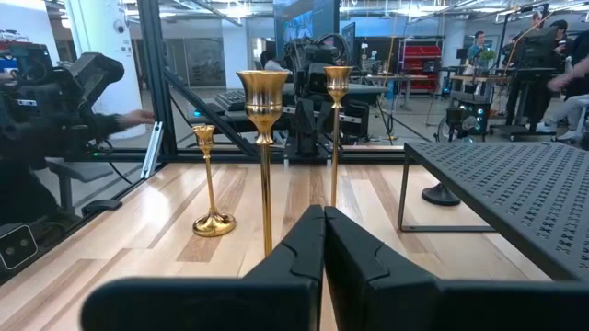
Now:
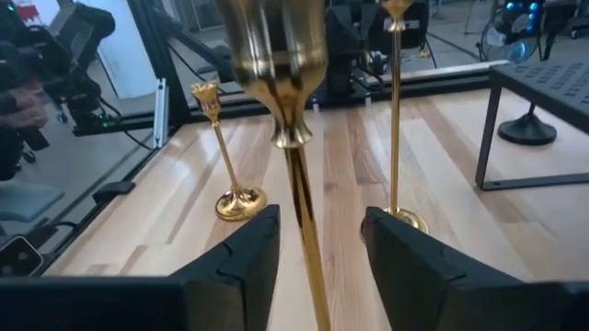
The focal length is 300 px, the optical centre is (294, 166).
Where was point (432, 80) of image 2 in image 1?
[382, 153]
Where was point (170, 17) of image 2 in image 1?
[177, 75]
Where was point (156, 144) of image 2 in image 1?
[144, 175]
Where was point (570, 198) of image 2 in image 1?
[459, 241]
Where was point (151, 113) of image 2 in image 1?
[140, 150]
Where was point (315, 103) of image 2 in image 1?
[286, 158]
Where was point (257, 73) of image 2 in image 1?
[254, 110]
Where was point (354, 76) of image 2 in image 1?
[320, 142]
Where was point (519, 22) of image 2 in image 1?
[467, 122]
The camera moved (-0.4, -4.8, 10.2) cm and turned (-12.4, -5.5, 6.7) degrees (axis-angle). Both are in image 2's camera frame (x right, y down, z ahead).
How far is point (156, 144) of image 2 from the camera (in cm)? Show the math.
Match in image 1: (144, 175)
Lens distortion: small
Without the rotation = (144, 175) rotated by (12.4, 5.5, -6.7) degrees = (175, 126)
Shift in x = 175 - 156 = 19 px
Pixels from centre = 175 - 294 = -119 px
Depth = (focal length × move right - pixels from centre × move ahead) / shift = (300 × (-0.4) - (-119) × 10.2) / 19 = (-120 - (-1213.8)) / 19 = 1093.8 / 19 = 57.6 cm
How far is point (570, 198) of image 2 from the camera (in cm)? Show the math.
Match in image 1: (459, 241)
Lens distortion: small
Without the rotation = (459, 241) rotated by (12.4, 5.5, -6.7) degrees = (498, 155)
Shift in x = 498 - 570 = -72 px
Pixels from centre = 498 - 294 = 204 px
Depth = (focal length × move right - pixels from centre × move ahead) / shift = (300 × (-0.4) - 204 × 10.2) / (-72) = (-120 - 2080.8) / (-72) = -2200.8 / (-72) = 30.6 cm
